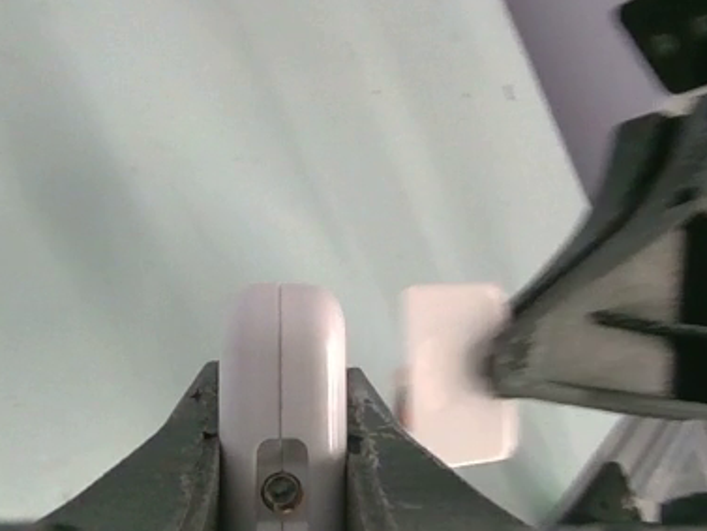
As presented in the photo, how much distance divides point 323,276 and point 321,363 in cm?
42.3

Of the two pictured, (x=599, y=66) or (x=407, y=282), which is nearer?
(x=407, y=282)

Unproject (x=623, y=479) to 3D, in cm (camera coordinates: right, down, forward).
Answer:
(23.3, 18.6, 71.3)

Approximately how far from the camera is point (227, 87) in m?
0.506

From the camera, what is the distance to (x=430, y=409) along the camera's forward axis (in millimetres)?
217

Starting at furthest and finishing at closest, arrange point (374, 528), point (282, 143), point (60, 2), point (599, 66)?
point (599, 66)
point (282, 143)
point (60, 2)
point (374, 528)

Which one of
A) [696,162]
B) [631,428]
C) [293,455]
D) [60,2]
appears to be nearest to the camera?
[293,455]

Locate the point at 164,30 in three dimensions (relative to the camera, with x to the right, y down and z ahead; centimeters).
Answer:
(-11.5, -14.1, 48.1)

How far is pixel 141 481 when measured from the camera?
0.089 metres

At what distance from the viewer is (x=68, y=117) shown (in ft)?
1.383

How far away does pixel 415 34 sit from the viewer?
664mm

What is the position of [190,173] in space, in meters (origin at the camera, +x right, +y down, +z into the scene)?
(-0.097, -0.054, 0.470)

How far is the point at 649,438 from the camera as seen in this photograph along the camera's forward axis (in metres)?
0.777

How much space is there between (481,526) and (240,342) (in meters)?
0.041

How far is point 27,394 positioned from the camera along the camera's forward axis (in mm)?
371

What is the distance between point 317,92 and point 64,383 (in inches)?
10.90

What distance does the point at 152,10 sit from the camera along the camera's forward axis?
47.8 centimetres

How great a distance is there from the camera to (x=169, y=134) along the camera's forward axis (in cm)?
46.6

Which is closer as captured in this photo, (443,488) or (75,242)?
(443,488)

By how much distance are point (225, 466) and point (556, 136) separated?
2.414ft

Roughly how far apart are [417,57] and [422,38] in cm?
2.2

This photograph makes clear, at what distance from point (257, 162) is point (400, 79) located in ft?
0.580

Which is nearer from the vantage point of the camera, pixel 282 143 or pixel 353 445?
pixel 353 445
